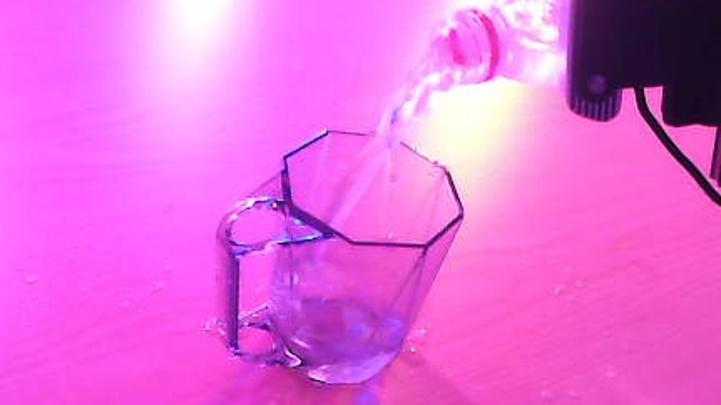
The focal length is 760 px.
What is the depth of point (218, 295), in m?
0.41
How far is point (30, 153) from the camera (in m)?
0.45
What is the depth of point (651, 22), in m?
0.31
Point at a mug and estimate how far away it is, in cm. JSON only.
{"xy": [337, 246], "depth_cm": 30.6}
